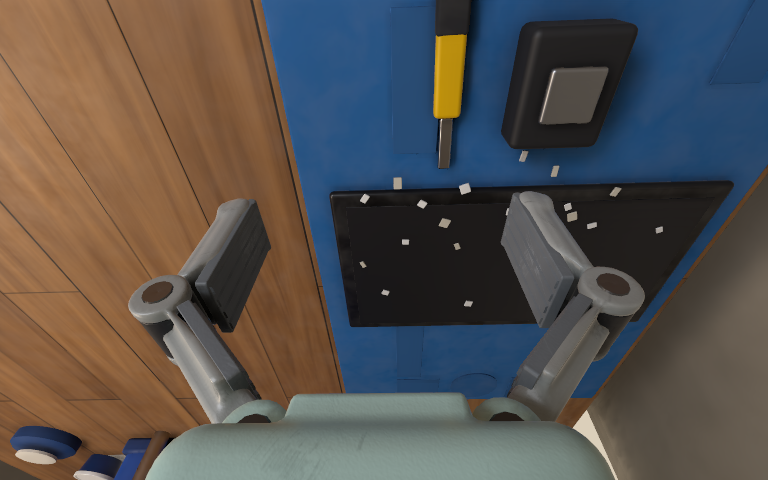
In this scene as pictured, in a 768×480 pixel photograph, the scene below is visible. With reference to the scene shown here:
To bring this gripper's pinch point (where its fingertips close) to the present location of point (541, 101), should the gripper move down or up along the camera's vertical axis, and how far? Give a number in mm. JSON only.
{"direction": "up", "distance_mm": 122}

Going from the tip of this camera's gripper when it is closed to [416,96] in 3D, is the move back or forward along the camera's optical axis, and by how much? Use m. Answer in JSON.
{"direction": "forward", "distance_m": 0.213}

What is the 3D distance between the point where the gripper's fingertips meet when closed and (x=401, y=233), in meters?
0.312

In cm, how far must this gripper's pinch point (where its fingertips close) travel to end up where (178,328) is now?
7.9

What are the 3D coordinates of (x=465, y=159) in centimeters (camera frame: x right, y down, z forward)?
(9.5, -9.4, 39.7)

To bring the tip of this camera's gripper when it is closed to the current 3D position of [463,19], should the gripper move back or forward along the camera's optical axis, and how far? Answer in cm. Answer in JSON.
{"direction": "forward", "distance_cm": 16.1}

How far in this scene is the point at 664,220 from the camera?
1.421 feet

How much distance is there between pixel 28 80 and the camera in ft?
1.148

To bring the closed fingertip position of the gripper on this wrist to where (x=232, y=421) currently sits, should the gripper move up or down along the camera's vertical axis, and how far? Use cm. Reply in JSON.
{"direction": "down", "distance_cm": 4.3}

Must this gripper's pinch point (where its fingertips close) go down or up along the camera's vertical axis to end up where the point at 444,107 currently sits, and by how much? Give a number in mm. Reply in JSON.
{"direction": "up", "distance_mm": 127}

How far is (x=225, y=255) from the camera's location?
107 mm

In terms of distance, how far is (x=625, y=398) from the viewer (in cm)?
191.0

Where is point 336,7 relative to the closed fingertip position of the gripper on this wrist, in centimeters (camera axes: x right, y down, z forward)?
(-4.3, -20.0, 16.7)

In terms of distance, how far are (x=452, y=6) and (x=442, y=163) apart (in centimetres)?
15.0

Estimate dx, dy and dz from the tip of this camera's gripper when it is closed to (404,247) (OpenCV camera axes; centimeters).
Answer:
(2.8, 1.8, 32.6)

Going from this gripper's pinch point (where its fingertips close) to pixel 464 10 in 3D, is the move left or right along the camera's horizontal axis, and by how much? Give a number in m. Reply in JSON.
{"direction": "right", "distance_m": 0.069}

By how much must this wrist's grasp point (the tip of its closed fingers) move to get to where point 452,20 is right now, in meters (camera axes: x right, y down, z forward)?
(0.060, -0.184, 0.162)

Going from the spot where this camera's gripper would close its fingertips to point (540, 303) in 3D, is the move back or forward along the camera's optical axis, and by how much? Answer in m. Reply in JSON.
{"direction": "back", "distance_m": 0.030}

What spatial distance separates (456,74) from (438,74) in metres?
0.017
